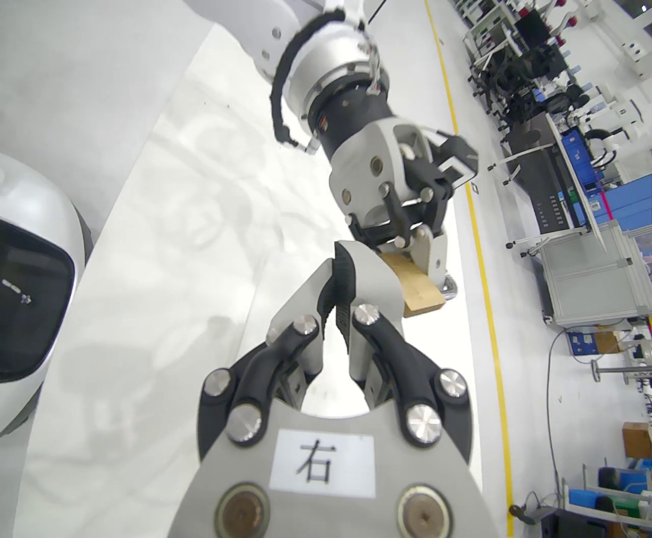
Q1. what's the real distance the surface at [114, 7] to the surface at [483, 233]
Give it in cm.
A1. 309.4 centimetres

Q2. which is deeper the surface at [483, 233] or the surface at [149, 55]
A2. the surface at [483, 233]

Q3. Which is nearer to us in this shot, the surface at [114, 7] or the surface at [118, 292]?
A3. the surface at [118, 292]

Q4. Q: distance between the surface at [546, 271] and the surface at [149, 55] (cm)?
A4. 403.2 centimetres

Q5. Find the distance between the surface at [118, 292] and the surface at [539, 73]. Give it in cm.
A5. 545.7 centimetres

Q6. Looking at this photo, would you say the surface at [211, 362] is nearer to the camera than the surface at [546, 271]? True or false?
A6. true

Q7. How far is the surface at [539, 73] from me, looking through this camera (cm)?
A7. 337.8 centimetres

